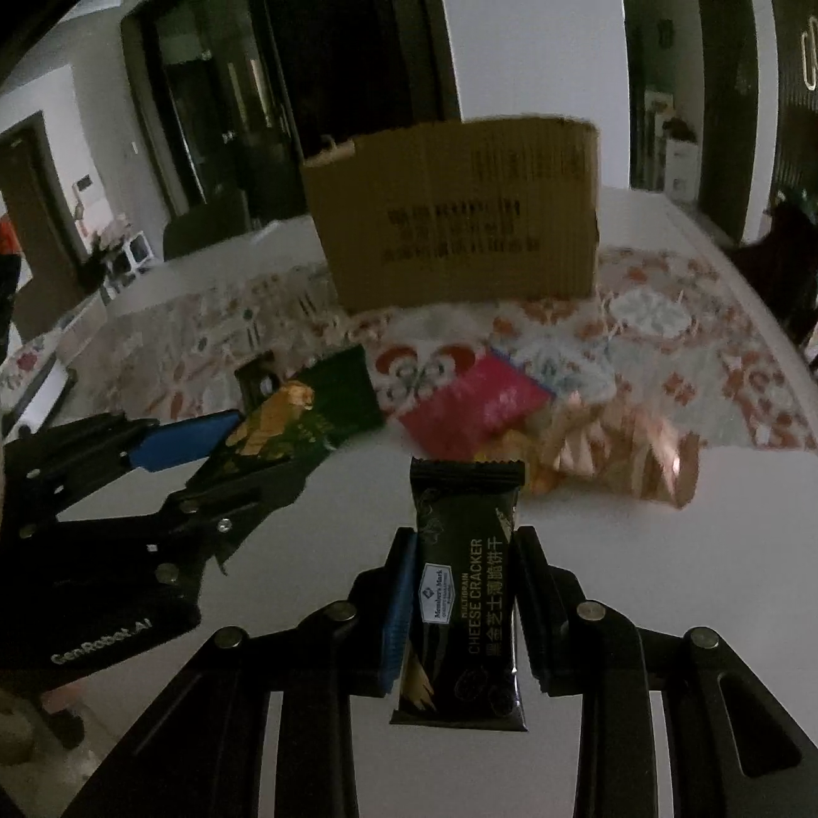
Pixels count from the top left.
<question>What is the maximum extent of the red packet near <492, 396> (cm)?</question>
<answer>7.3 cm</answer>
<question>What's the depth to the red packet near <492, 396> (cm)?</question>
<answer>21.5 cm</answer>
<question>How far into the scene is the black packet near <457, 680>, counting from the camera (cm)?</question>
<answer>8.9 cm</answer>
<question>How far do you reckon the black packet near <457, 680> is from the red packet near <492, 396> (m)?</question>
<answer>0.153 m</answer>
